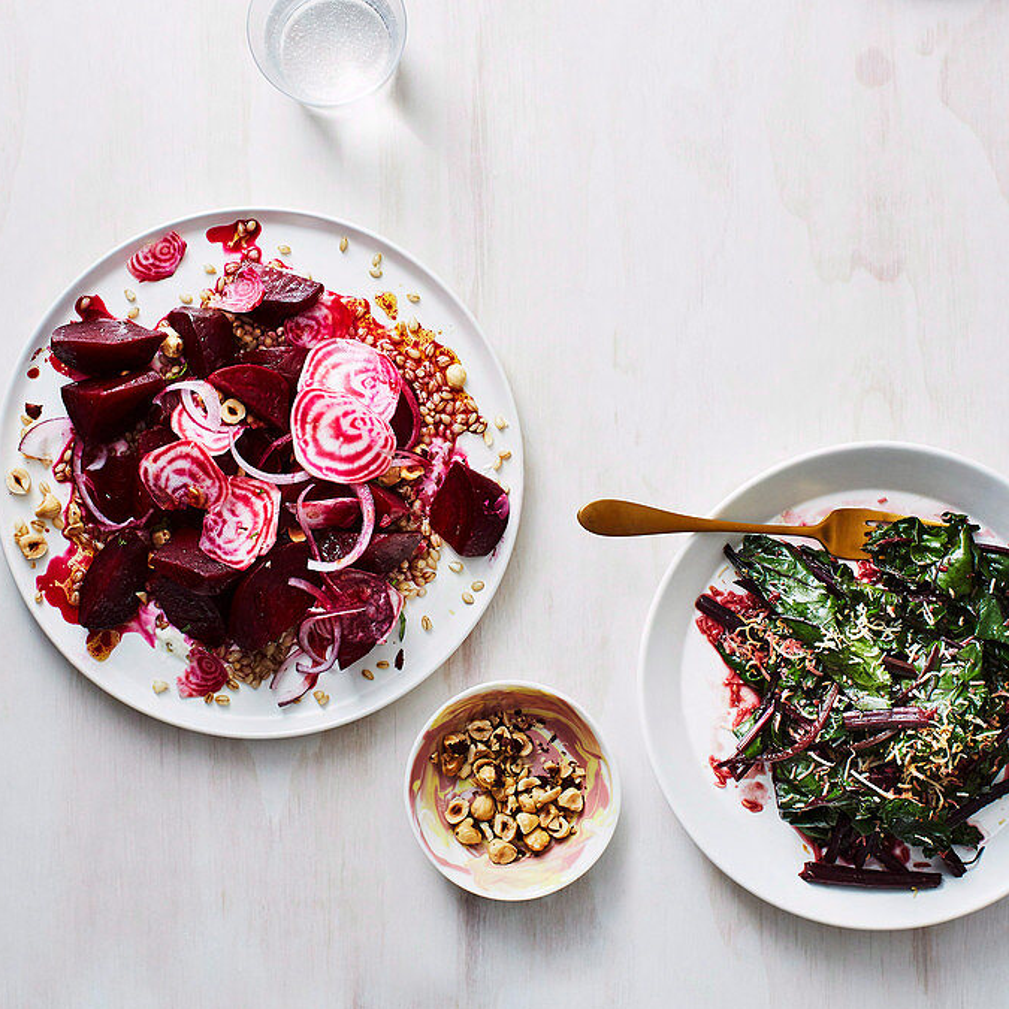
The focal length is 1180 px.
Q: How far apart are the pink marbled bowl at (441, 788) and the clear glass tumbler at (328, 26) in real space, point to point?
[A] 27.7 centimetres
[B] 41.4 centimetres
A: [B]
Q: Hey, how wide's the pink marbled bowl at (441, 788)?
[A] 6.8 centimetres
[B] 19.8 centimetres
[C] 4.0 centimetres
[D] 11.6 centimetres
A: [D]
